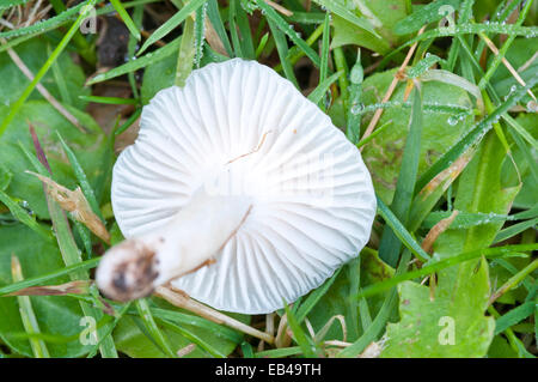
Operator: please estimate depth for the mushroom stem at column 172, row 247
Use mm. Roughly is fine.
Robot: 117 mm
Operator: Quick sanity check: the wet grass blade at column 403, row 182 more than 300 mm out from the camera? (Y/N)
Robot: N
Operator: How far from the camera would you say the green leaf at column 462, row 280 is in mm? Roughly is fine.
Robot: 136 mm
